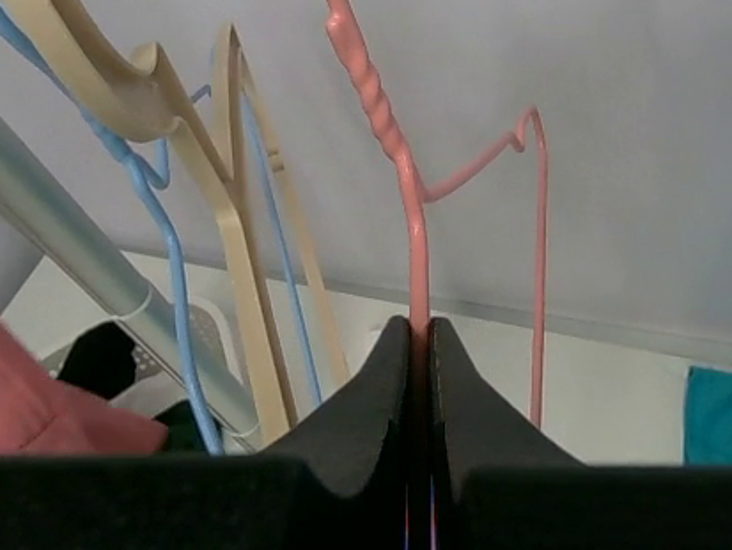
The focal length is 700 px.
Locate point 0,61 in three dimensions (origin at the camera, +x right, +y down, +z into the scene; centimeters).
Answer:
(-32.8, -19.3, 63.8)

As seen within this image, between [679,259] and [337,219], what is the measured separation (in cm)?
30.4

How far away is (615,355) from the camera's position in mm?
620

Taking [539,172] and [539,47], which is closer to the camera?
[539,47]

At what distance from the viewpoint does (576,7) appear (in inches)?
14.49

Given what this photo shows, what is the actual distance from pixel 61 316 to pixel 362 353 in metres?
0.390

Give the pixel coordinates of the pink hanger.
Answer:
[383,141]

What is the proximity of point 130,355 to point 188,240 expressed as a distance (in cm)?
16.1

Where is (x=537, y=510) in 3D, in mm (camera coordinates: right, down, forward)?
(8, 11, 32)

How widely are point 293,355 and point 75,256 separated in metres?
0.477

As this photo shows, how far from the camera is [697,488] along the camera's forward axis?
32mm

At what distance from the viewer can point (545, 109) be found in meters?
0.441

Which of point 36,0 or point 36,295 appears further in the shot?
point 36,295

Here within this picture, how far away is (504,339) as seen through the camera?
2.172 ft

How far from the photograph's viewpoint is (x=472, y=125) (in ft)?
1.571

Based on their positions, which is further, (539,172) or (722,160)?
(539,172)

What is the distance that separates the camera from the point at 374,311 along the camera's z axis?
28.45 inches

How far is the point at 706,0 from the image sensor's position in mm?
335
